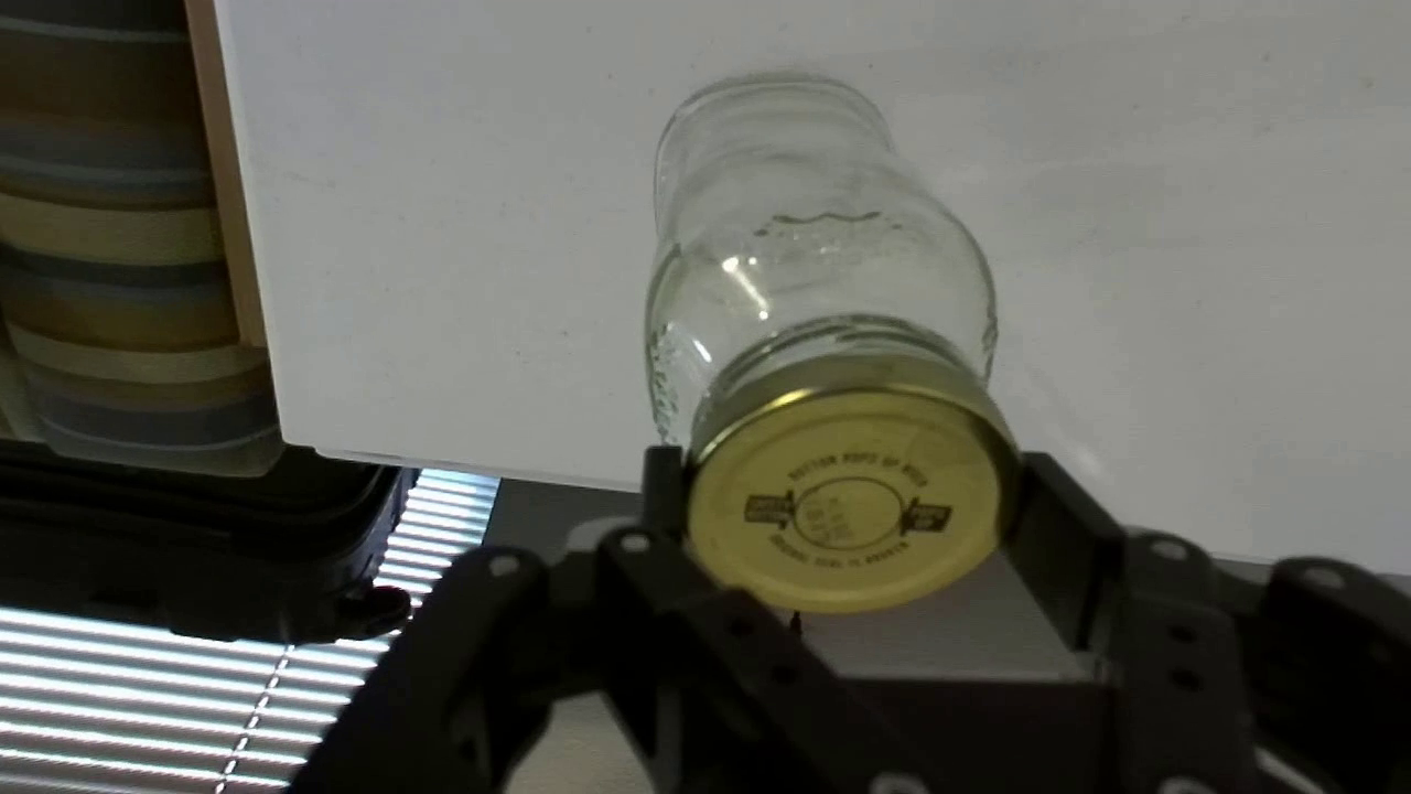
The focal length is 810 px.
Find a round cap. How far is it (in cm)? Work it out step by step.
Pixel: (854, 455)
Opposite edges: (693, 477), (1011, 489)
Apparent size = sqrt((1011 - 693)^2 + (489 - 477)^2) = 318 px
Real size: about 6.1 cm
Distance from the camera = focal length * real size / apparent size = 810 * 6.1 / 318 = 15.5 cm
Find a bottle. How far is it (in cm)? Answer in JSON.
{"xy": [820, 299], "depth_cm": 16.6}
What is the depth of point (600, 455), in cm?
37.2
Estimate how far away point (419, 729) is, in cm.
8.4
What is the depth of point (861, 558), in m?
0.161
